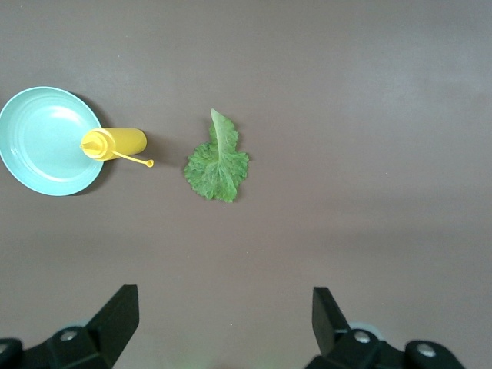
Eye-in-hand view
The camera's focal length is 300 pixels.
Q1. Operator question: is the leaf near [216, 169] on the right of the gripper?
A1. no

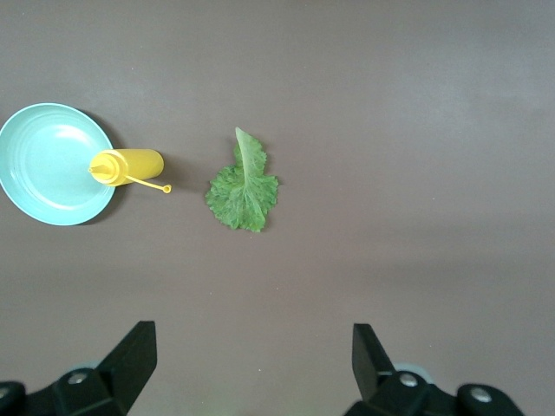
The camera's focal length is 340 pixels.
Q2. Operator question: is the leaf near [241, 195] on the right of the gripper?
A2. no

